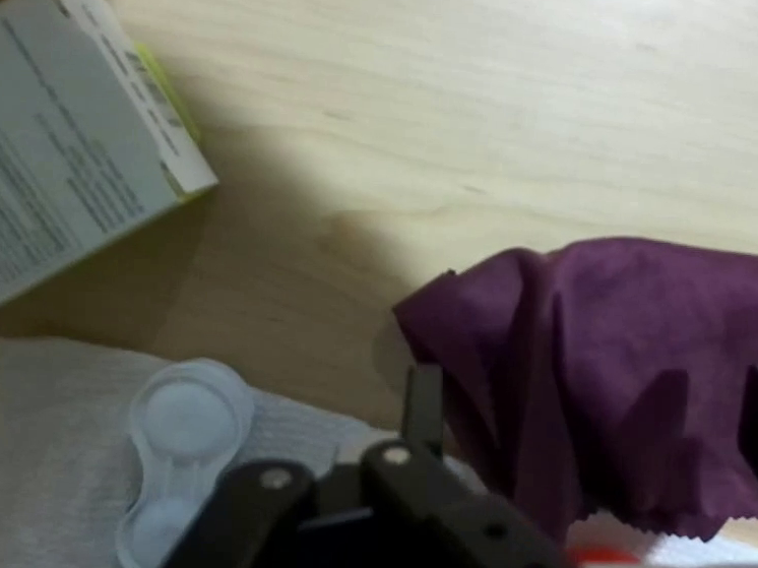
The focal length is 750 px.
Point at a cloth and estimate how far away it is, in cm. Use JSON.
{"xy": [596, 338], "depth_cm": 19.0}
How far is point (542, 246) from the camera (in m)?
0.204
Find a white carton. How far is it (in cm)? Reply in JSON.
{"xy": [9, 150], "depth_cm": 15.8}
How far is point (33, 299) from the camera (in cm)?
20.1
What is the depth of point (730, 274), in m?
0.195
